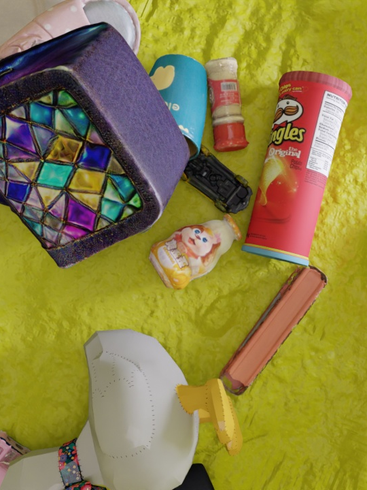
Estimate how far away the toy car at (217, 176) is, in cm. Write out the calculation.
Edges: (190, 158), (247, 207)
True size across the view ≈ 9.0 cm
Size in the image = √((247 - 190)² + (207 - 158)²) = 75 px
Focal length ≈ 620 px
Depth = focal length · true size / size in the image = 620 · 9.0 / 75 = 74.4 cm
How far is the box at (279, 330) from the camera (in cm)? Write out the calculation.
Edges: (317, 268), (228, 390)
True size across the view ≈ 18.3 cm
Size in the image = √((317 - 228)² + (390 - 268)²) = 151 px
Depth = focal length · true size / size in the image = 620 · 18.3 / 151 = 75.1 cm
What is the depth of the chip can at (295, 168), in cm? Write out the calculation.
Edges: (319, 73), (276, 259)
True size across the view ≈ 22.6 cm
Size in the image = √((319 - 276)² + (259 - 73)²) = 191 px
Depth = focal length · true size / size in the image = 620 · 22.6 / 191 = 73.4 cm
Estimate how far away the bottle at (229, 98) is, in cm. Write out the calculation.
Edges: (220, 58), (231, 151)
True size across the view ≈ 11.3 cm
Size in the image = √((231 - 220)² + (151 - 58)²) = 94 px
Depth = focal length · true size / size in the image = 620 · 11.3 / 94 = 74.5 cm
